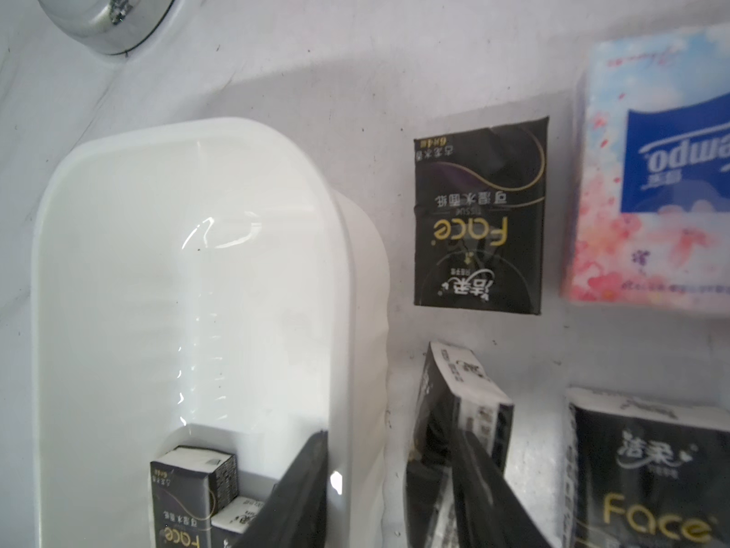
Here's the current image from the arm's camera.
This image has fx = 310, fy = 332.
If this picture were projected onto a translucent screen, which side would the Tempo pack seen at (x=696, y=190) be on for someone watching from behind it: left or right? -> left
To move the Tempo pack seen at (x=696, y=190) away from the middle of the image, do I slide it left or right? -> right
